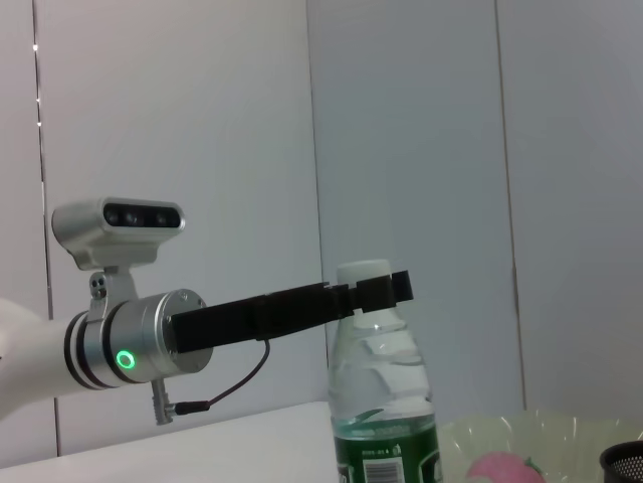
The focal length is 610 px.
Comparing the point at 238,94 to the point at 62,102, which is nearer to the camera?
the point at 62,102

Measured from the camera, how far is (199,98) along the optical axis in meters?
0.901

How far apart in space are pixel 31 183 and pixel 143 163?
0.144 m

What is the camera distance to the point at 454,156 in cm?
73.1

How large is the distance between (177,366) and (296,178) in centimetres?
63.9

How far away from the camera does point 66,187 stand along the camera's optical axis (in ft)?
2.616

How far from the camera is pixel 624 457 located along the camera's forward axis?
0.358 m

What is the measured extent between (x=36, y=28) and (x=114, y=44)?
0.096 metres

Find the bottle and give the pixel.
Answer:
(387, 404)

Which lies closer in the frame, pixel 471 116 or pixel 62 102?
pixel 471 116

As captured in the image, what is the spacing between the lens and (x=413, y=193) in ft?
2.619

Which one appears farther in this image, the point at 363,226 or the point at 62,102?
the point at 363,226

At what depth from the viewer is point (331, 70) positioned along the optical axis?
957 mm

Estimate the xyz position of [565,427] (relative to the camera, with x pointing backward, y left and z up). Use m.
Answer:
(-0.584, -0.225, -0.175)

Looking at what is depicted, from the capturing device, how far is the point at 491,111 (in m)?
0.678

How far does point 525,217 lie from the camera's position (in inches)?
25.35

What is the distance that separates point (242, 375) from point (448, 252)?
1.233 feet

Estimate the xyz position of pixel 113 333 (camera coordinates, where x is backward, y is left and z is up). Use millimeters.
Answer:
(-381, 134, -56)
